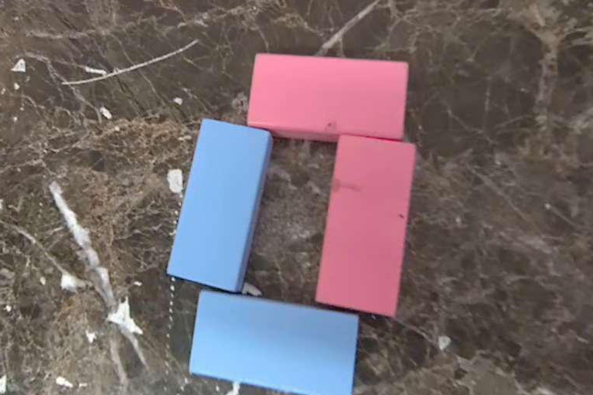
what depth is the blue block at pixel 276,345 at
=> Somewhere near 192 millimetres.
